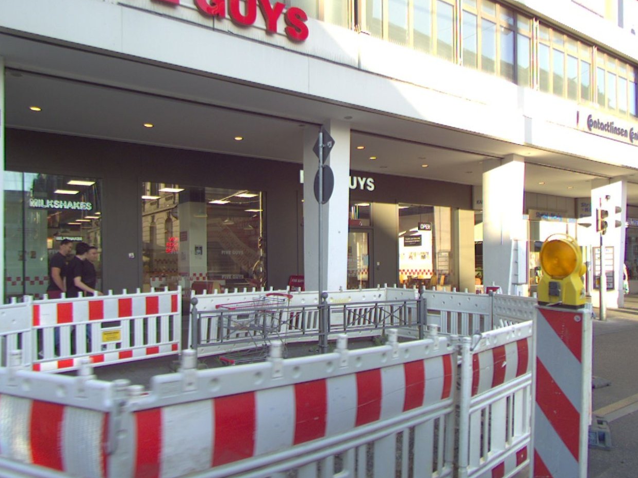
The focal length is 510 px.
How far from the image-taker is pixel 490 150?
520 inches

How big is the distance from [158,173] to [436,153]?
6919mm

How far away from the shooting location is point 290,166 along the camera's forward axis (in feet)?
44.7

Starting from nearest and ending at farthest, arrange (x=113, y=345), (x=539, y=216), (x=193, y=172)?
(x=113, y=345)
(x=193, y=172)
(x=539, y=216)

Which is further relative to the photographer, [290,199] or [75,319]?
[290,199]

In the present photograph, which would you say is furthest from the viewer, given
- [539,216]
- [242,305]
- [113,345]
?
[539,216]

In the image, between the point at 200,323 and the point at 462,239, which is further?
the point at 462,239

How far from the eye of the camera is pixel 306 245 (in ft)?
33.6

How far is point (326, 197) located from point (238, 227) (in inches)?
590

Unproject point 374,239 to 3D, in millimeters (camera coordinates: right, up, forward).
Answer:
(1636, -32, 15426)

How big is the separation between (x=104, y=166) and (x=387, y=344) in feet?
22.3

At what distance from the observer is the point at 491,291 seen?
1390 centimetres

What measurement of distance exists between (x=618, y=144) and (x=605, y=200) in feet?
5.80

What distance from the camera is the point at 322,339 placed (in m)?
7.96

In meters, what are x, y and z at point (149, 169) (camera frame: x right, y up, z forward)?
(-3.78, 1.50, 11.23)

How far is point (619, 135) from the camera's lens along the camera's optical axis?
49.3 ft

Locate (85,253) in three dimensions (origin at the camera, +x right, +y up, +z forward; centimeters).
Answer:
(-388, -23, 819)

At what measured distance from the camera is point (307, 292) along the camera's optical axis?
359 inches

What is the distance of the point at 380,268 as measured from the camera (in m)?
15.5

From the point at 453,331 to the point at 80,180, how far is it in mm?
7902

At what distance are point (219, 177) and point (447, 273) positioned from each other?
1005 cm

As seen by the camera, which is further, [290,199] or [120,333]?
[290,199]

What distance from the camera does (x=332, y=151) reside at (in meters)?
9.81
